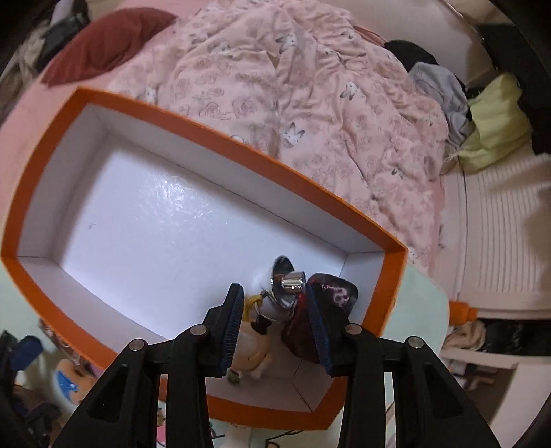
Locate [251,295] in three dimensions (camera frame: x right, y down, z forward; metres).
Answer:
(-0.017, 0.043, 0.145)

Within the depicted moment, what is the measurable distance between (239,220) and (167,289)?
0.07 m

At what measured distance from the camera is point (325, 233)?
14.6 centimetres

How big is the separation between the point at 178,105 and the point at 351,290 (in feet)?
1.04

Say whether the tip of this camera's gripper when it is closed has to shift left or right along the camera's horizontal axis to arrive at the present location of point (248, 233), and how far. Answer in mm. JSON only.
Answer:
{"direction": "left", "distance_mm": 20}

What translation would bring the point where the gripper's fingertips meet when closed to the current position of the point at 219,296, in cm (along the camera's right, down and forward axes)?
(-4.0, 0.7, 1.1)

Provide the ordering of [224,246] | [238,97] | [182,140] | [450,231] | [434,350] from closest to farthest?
[182,140]
[224,246]
[434,350]
[238,97]
[450,231]

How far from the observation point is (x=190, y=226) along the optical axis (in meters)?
0.14

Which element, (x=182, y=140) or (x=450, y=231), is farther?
(x=450, y=231)

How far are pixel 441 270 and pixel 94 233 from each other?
0.89 meters

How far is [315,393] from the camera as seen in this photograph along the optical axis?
105mm

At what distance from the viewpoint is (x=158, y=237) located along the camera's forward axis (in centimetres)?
13.3

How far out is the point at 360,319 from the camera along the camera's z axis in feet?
0.36

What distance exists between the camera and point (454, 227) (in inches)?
23.30

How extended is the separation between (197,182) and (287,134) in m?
0.37

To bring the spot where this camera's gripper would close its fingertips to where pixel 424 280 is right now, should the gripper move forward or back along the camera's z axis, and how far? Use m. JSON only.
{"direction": "forward", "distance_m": 0.077}

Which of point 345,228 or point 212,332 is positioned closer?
point 212,332

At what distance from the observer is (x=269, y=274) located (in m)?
0.15

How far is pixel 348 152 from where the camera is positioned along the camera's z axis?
1.550ft

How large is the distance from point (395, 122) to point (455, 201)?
1.500 ft

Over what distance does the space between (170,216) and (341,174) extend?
1.349ft

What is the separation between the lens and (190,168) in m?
0.14

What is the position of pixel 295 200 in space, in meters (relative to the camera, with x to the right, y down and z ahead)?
(0.012, -0.019, 0.120)

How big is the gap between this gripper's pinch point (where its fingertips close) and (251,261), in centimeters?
3.2

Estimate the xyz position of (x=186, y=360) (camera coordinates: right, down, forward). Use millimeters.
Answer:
(-30, 43, 57)

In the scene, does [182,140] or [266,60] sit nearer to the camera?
[182,140]

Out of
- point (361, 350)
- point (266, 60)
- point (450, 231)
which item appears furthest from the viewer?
point (450, 231)
